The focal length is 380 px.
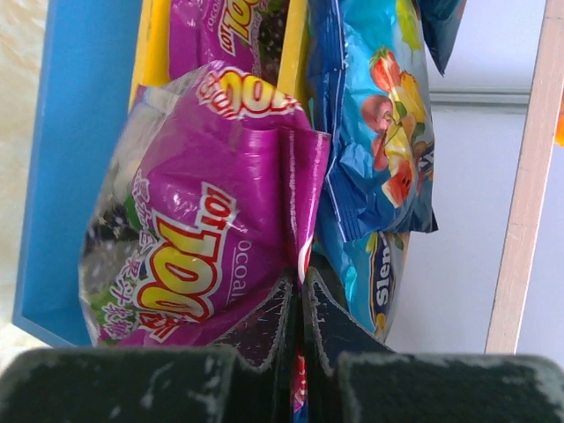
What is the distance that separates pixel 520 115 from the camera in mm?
617

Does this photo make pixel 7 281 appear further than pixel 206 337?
Yes

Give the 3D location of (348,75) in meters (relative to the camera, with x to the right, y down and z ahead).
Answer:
(0.035, -0.071, 0.198)

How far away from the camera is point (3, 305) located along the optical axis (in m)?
0.369

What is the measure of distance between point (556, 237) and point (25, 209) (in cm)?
69.9

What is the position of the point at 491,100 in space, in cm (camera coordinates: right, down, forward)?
(37.1, -19.8, 64.7)

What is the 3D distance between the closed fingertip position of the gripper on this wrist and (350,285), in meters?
0.081

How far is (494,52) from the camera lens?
2.073 ft

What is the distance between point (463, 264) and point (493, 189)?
5.14 inches

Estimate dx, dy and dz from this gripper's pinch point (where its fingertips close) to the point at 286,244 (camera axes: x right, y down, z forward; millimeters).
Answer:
(-6, -11, -24)

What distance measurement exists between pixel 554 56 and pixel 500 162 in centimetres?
49.0

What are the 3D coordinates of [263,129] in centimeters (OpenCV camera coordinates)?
(-0.5, -2.6, 12.1)

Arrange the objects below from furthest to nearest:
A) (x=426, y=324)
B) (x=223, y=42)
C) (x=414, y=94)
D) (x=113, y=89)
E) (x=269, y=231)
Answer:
(x=426, y=324), (x=113, y=89), (x=223, y=42), (x=414, y=94), (x=269, y=231)

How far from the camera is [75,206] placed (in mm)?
400

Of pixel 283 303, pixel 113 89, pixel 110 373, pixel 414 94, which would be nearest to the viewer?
pixel 110 373

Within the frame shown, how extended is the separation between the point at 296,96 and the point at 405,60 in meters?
0.072

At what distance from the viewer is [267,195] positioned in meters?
0.120

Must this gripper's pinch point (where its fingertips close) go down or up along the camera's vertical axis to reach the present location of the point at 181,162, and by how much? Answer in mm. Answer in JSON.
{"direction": "up", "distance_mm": 37}

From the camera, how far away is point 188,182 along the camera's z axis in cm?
12.3

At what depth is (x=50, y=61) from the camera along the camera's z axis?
1.187 feet

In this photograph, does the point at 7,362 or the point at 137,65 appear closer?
the point at 137,65

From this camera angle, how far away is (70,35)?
0.371 meters

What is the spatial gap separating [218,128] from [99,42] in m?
0.346

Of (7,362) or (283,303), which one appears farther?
(7,362)

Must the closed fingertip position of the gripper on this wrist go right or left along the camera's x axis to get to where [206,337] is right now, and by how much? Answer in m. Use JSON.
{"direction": "left", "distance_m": 0.032}

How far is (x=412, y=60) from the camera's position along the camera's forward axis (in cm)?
23.5

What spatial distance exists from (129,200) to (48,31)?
0.325 meters
